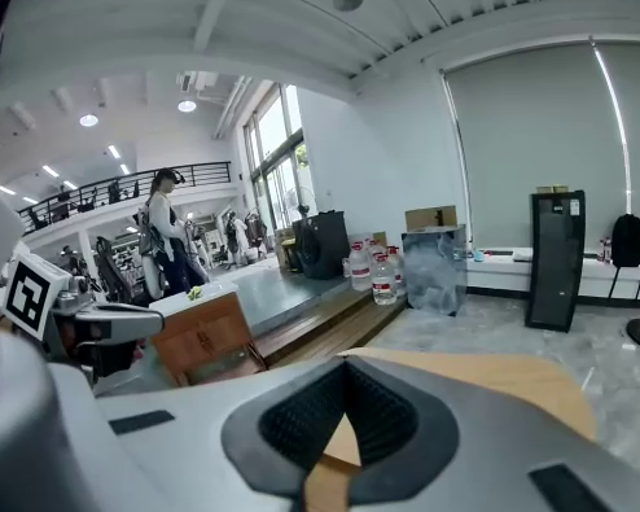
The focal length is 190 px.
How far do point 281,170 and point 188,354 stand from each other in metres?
4.717

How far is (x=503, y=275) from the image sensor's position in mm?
1491

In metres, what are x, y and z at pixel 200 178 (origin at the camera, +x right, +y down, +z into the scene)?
(-4.368, -2.780, 6.408)

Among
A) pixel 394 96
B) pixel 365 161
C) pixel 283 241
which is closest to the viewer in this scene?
pixel 394 96

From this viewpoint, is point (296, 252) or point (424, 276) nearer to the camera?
point (424, 276)

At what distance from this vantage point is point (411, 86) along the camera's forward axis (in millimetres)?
1721

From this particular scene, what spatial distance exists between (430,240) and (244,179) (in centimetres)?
638.4

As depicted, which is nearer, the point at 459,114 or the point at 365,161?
the point at 459,114

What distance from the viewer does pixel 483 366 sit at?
52.1 centimetres

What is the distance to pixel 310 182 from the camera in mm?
4091

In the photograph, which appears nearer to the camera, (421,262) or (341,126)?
(421,262)

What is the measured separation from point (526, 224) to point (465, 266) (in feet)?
2.588

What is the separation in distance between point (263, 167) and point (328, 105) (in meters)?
3.156

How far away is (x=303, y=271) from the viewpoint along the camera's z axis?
3026 millimetres

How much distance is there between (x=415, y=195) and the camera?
210.8 cm

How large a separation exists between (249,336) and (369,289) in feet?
4.585

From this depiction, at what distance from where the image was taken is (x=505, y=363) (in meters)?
0.482

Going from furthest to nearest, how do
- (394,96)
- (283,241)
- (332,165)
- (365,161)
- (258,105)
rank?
(258,105), (283,241), (332,165), (365,161), (394,96)

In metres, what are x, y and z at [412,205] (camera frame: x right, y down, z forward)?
(1.108, -0.620, 2.167)

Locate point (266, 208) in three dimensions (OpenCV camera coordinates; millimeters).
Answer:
(-1697, -1495, 6043)

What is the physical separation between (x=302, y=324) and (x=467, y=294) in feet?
5.994

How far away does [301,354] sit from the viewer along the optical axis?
1.464m

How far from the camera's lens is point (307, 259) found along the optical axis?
278.5 centimetres
